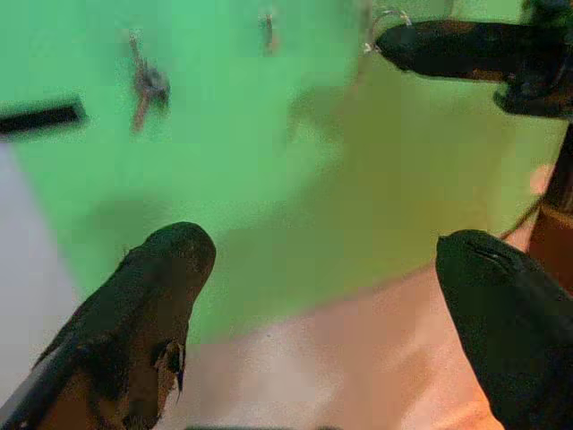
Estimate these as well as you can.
point (149,335) depth:
0.07 metres
point (193,207) distance from point (530,82):
0.24 metres
nearer to lens (point (530,82) / point (139,93)):
Point (530,82)
